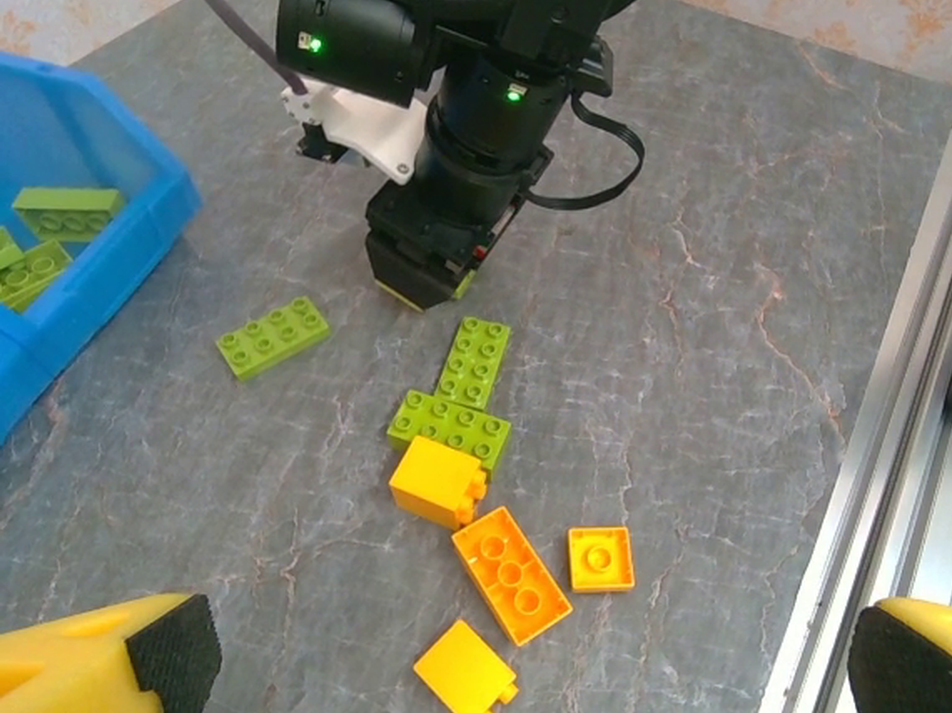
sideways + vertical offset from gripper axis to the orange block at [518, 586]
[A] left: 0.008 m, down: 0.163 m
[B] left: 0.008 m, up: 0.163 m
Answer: A
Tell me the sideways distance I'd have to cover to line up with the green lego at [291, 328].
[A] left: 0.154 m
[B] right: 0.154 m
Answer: A
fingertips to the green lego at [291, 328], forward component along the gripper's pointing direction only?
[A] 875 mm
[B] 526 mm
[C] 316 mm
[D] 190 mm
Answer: C
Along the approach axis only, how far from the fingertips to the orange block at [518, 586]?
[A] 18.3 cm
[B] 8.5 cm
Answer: A
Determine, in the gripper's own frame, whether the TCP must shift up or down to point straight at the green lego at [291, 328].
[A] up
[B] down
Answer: B
